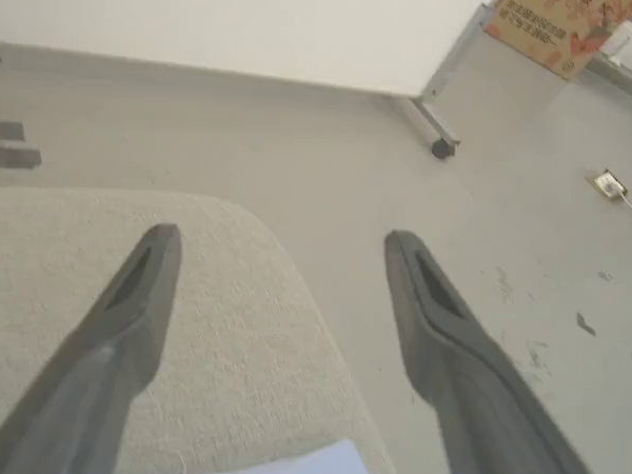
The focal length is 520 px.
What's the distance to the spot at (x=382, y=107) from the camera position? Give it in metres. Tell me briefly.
Approximately 1.40 meters.
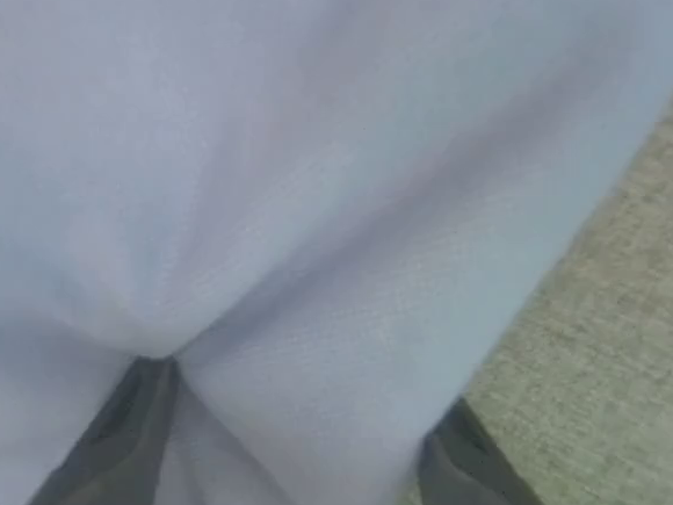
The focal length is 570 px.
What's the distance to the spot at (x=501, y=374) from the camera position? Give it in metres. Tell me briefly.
Approximately 0.10 meters.
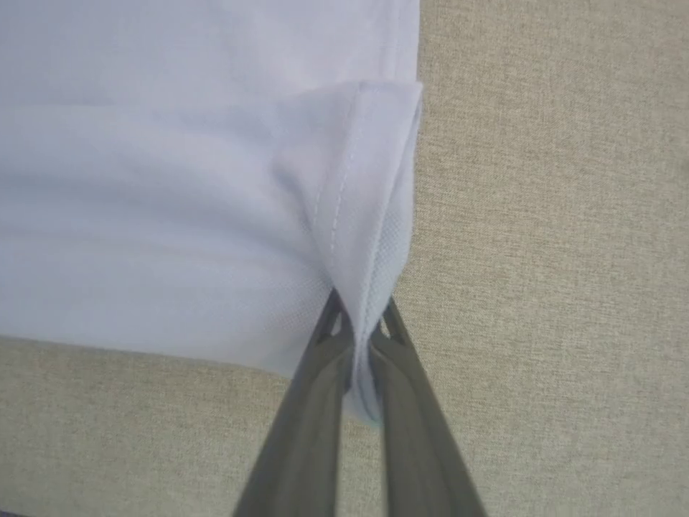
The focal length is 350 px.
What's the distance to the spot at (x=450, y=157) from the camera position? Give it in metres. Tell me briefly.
Approximately 0.17 meters.
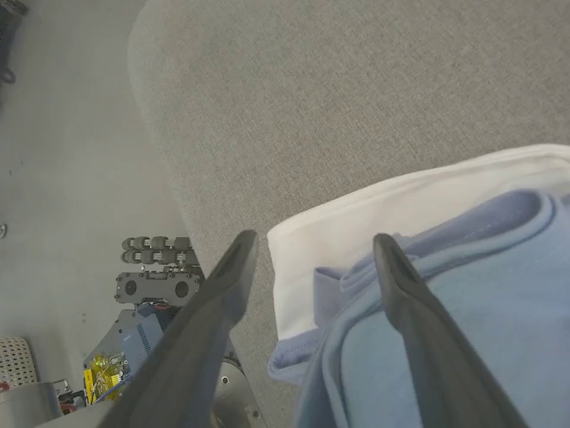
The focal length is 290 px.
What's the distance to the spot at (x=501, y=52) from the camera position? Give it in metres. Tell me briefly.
Approximately 0.14 meters.
